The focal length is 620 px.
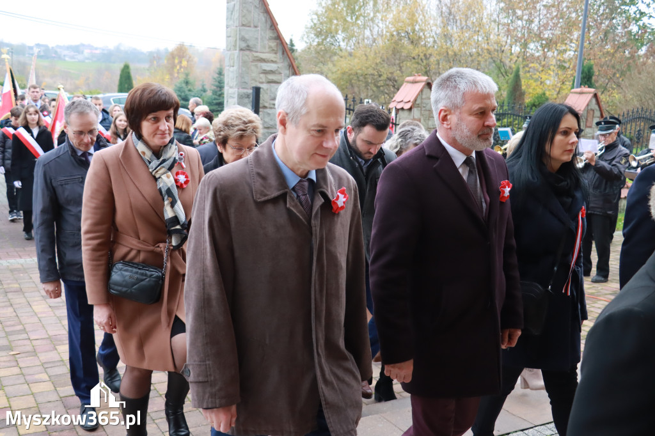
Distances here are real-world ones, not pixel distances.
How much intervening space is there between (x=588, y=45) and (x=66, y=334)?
34.3 meters

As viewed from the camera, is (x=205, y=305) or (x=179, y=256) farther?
(x=179, y=256)

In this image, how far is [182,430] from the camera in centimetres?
370

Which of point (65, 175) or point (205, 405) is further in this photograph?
point (65, 175)

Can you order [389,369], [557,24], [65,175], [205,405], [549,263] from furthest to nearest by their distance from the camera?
[557,24]
[65,175]
[549,263]
[389,369]
[205,405]

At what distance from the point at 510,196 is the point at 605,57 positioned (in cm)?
3411

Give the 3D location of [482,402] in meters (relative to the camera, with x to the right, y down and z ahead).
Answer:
(0.86, 1.03, 3.43)

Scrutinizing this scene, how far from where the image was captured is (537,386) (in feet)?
14.2

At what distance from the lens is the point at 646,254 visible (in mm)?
3447

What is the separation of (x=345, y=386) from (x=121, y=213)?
161 cm

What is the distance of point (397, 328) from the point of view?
268 cm

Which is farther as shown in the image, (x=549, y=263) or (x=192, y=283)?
(x=549, y=263)

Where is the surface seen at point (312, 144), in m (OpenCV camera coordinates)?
(-0.05, -0.27, 2.22)

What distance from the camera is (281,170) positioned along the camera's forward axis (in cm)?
233

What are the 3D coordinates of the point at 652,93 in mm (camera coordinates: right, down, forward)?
(12236, -4680, 23188)

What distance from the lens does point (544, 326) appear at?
10.9ft

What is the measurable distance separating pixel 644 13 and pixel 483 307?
120 feet

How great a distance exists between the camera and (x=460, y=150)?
2.85m

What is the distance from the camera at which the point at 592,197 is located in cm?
847

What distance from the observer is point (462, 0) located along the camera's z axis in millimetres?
34844

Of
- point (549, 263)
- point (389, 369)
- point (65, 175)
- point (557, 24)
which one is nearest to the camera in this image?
point (389, 369)

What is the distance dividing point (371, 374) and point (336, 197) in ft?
2.71

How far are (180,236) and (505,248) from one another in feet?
5.57
